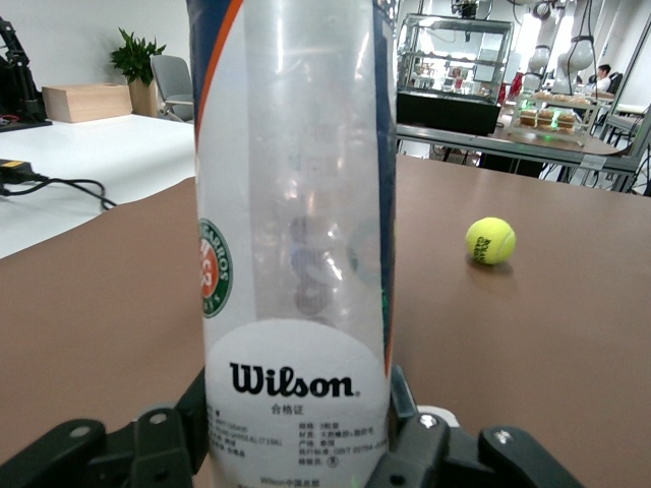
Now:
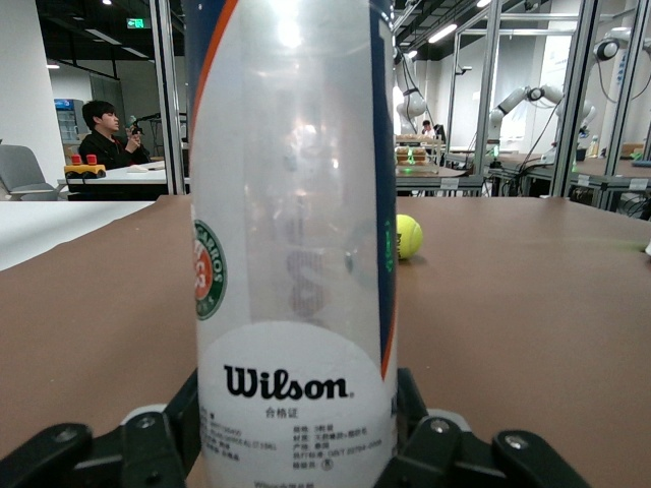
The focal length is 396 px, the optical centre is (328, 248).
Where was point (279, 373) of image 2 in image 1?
moved
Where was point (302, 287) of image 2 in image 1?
moved
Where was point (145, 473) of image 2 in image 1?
on the gripper
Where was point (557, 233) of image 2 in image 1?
out of view
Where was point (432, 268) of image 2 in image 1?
[515, 282]
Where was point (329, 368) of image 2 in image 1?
moved
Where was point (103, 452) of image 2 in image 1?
on the gripper
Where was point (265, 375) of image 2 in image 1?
moved
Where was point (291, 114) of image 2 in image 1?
moved
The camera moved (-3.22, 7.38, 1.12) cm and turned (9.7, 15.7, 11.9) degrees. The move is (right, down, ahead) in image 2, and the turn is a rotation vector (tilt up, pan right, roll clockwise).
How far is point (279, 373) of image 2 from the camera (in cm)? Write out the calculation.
Match in image 1: it moved, so can't triangulate
Estimated depth ≈ 10.8 cm
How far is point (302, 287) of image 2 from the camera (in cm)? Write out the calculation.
Match in image 1: it moved, so can't triangulate
Estimated depth ≈ 10.7 cm
